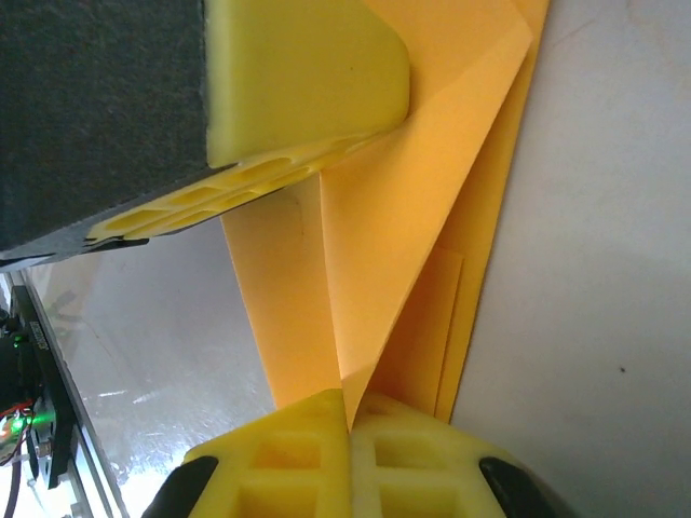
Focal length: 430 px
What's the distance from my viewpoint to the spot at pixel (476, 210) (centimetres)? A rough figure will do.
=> approx. 8 cm
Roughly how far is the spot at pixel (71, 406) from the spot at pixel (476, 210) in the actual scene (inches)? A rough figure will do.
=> approx. 13 in
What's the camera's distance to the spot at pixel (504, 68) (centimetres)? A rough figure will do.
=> approx. 7 cm
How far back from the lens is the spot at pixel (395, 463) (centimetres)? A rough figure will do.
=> approx. 7 cm
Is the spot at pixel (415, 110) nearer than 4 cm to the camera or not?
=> no
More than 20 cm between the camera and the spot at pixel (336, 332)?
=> no
